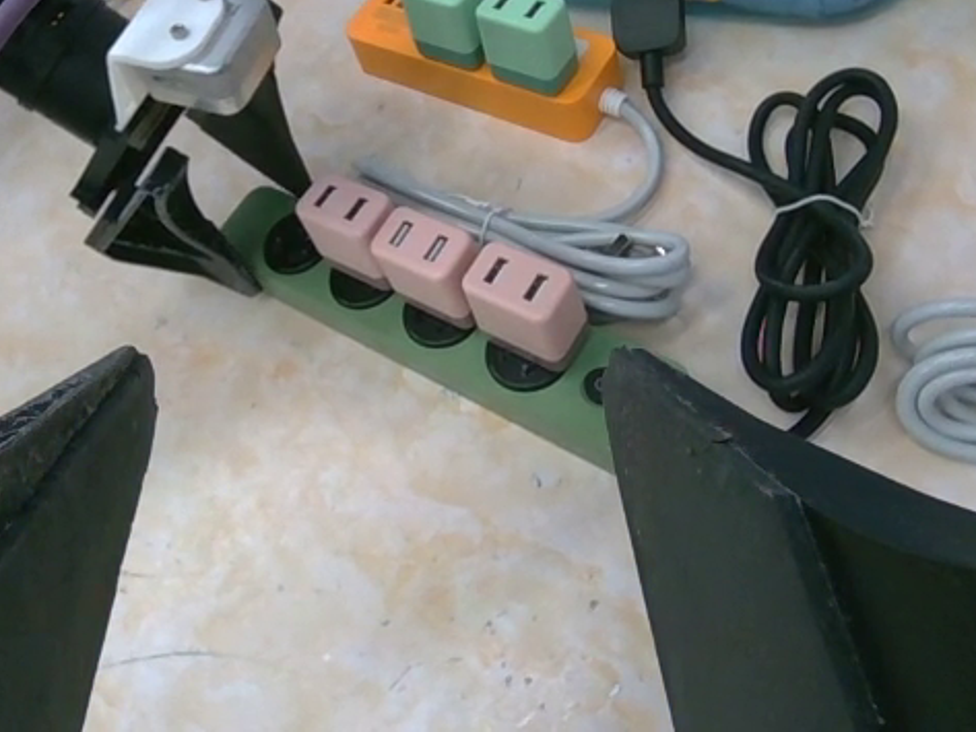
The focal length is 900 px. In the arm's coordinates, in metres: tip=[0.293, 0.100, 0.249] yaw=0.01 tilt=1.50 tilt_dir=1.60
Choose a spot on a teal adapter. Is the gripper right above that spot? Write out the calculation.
Teal adapter: pixel (527, 21)
Going straight down, the gripper lands at: (564, 656)
Error right in the image ≈ 0.022 m (measured parallel to the ground, though from here the point appears left of the landing spot)
Error up in the image ≈ 0.258 m
Image right, in the arm's axes = (cos(yaw), sin(yaw)) = (cos(0.01), sin(0.01)) = (1.000, 0.010)
Image up, in the arm's axes = (-sin(yaw), cos(yaw)) = (-0.010, 1.000)
Move = error right * image right + error up * image up = 0.022 * (1.000, 0.010) + 0.258 * (-0.010, 1.000) = (0.019, 0.258) m
Target = tip + move = (0.293, 0.100) + (0.019, 0.258) = (0.312, 0.358) m
Length of the move = sqrt(0.019^2 + 0.258^2) = 0.259 m
Lined up (within 0.02 m)? 0.259 >= 0.02, so no
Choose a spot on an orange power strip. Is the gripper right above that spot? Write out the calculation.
Orange power strip: pixel (564, 114)
Going straight down, the gripper lands at: (564, 656)
Error right in the image ≈ 0.030 m
Error up in the image ≈ 0.247 m
Image right, in the arm's axes = (cos(yaw), sin(yaw)) = (cos(0.01), sin(0.01)) = (1.000, 0.010)
Image up, in the arm's axes = (-sin(yaw), cos(yaw)) = (-0.010, 1.000)
Move = error right * image right + error up * image up = 0.030 * (1.000, 0.010) + 0.247 * (-0.010, 1.000) = (0.028, 0.247) m
Target = tip + move = (0.293, 0.100) + (0.028, 0.247) = (0.321, 0.347) m
Length of the move = sqrt(0.028^2 + 0.247^2) = 0.249 m
Lined up (within 0.02 m)? 0.249 >= 0.02, so no
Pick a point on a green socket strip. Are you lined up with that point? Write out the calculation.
Green socket strip: pixel (558, 411)
Going straight down, the gripper lands at: (564, 656)
Error right in the image ≈ 0.011 m
Error up in the image ≈ 0.086 m
Image right, in the arm's axes = (cos(yaw), sin(yaw)) = (cos(0.01), sin(0.01)) = (1.000, 0.010)
Image up, in the arm's axes = (-sin(yaw), cos(yaw)) = (-0.010, 1.000)
Move = error right * image right + error up * image up = 0.011 * (1.000, 0.010) + 0.086 * (-0.010, 1.000) = (0.010, 0.086) m
Target = tip + move = (0.293, 0.100) + (0.010, 0.086) = (0.303, 0.186) m
Length of the move = sqrt(0.010^2 + 0.086^2) = 0.087 m
Lined up (within 0.02 m)? 0.087 >= 0.02, so no
